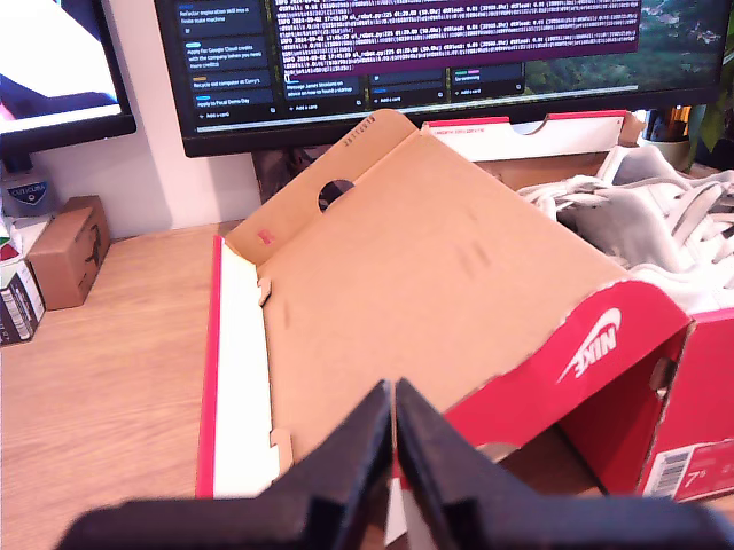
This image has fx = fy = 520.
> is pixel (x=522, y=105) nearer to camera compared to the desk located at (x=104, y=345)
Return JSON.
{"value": false}
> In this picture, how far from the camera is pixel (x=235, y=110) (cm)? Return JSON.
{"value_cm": 45.8}
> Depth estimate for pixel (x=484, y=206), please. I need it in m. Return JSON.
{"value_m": 0.312}
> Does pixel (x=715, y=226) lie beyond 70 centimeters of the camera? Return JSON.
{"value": false}
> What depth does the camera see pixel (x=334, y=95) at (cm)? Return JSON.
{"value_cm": 47.1}
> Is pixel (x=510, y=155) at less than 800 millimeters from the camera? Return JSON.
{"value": true}
